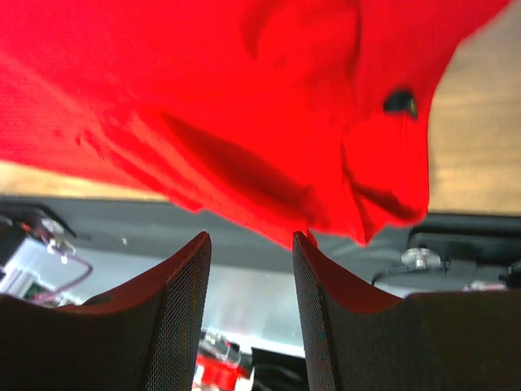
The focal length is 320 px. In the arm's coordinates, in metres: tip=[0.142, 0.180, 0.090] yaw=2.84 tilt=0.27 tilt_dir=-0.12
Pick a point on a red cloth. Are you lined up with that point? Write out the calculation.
Red cloth: at (232, 118)
Going straight down, the gripper lands at: (284, 134)
Offset right in the image ≈ -0.030 m
Offset up in the image ≈ 0.009 m
Image right, in the arm's axes = (cos(yaw), sin(yaw)) = (cos(2.84), sin(2.84)) = (-0.955, 0.297)
Image up, in the arm's axes = (-sin(yaw), cos(yaw)) = (-0.297, -0.955)
Move = offset right · image right + offset up · image up = -0.030 · (-0.955, 0.297) + 0.009 · (-0.297, -0.955) = (0.026, -0.018) m
Goal = tip + move = (0.142, 0.180) + (0.026, -0.018) = (0.168, 0.162) m
Distance to move = √(0.026² + (-0.018)²) = 0.032 m
Lined up (within 0.02 m)? 0.032 ≥ 0.02, so no
